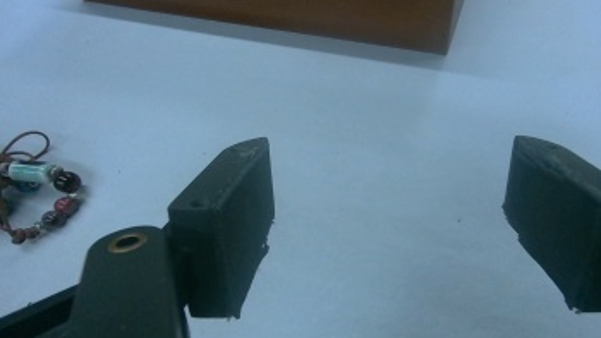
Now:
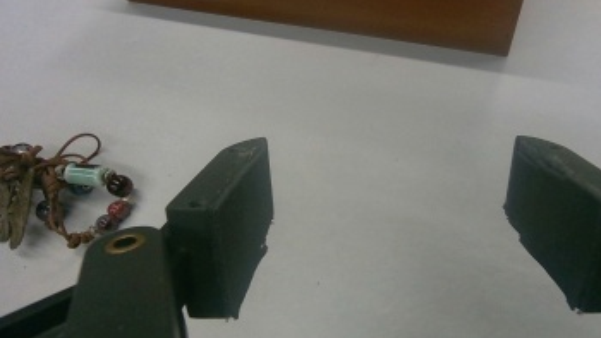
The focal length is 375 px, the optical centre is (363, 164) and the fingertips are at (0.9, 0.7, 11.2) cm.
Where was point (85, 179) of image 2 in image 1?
[29, 175]
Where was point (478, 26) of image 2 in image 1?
[417, 27]
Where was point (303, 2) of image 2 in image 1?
[253, 3]
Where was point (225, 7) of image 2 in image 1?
[180, 7]
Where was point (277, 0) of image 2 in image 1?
[229, 1]
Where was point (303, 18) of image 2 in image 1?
[255, 18]
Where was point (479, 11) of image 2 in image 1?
[416, 12]
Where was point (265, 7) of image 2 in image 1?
[218, 8]
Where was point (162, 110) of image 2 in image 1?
[113, 108]
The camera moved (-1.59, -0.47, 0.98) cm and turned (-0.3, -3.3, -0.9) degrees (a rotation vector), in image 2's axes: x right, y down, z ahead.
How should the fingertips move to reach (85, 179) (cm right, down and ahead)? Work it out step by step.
In image 1: (29, 175)
Lens distortion: small
Corrected for the turn = (29, 175) rotated by (0.3, 3.3, 0.9) degrees = (66, 168)
Disparity in x = 66 - 85 = -19 px
Pixels from centre = 66 - 363 = -297 px
Depth = (focal length * move right - pixels from centre * move ahead) / disparity = (375 * (-1.59) - (-297) * 0.98) / (-19) = (-596.25 - (-291.06)) / (-19) = -305.19 / (-19) = 16.1 cm
Right of the camera: about -12.1 cm
Down from the camera: about 0.6 cm
Offset = (right, down, depth) - fingertips = (-12.1, 0.6, 16.1) - (0.9, 0.7, 11.2) = (-13.0, -0.1, 4.9) cm
Would the fingertips close on that exact spot? no
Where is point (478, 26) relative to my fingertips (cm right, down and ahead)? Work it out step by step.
In image 1: (417, 27)
Lens distortion: small
Corrected for the turn = (417, 27) rotated by (0.3, 3.3, 0.9) degrees = (442, 24)
Disparity in x = 442 - 478 = -36 px
Pixels from centre = 442 - 363 = 79 px
Depth = (focal length * move right - pixels from centre * move ahead) / disparity = (375 * (-1.59) - 79 * 0.98) / (-36) = (-596.25 - 77.42) / (-36) = -673.67 / (-36) = 18.7 cm
Right of the camera = (x - centre x) * depth / focal length = (478 - 363) * 18.7 / 375 = 5.7 cm
Down from the camera = (y - centre y) * depth / focal length = (26 - 164) * 18.7 / 375 = -6.9 cm
Offset = (right, down, depth) - fingertips = (5.7, -6.9, 18.7) - (0.9, 0.7, 11.2) = (4.8, -7.6, 7.5) cm
Would the fingertips close on that exact spot? no
